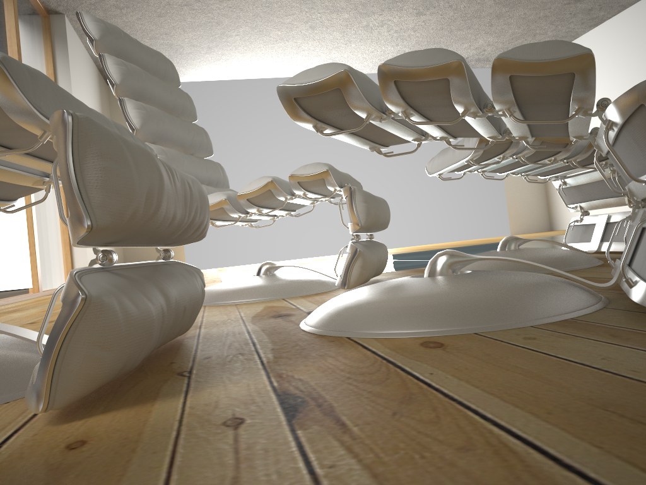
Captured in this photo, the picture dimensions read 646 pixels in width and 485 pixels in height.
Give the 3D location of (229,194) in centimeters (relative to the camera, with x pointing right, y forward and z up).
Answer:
(-29, 170, 9)

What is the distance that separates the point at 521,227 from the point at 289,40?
4281 mm

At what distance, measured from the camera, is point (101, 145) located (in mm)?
554

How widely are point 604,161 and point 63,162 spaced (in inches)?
62.0

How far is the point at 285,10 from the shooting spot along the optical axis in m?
5.43

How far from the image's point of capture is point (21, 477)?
40 centimetres

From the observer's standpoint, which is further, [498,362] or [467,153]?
[467,153]

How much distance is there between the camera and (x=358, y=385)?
0.56 meters

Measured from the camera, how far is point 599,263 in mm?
1648

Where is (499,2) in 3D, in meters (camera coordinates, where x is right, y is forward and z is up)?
(1.83, 5.78, 2.31)

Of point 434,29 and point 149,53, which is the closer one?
point 149,53

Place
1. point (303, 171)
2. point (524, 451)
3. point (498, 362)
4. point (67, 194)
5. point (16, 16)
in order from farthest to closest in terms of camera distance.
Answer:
point (16, 16) > point (303, 171) > point (498, 362) > point (67, 194) > point (524, 451)

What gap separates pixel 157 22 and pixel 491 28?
3742 millimetres

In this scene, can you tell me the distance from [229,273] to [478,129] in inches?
143

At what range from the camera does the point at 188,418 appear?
20.0 inches

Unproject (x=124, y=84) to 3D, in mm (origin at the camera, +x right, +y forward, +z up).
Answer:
(-627, 1768, 447)

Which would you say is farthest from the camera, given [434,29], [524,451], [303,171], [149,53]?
[434,29]

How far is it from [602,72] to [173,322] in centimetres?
732

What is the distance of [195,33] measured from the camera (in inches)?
227

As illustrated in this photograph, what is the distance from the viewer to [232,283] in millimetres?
1796

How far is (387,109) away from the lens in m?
0.93

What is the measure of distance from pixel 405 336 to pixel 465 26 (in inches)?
247
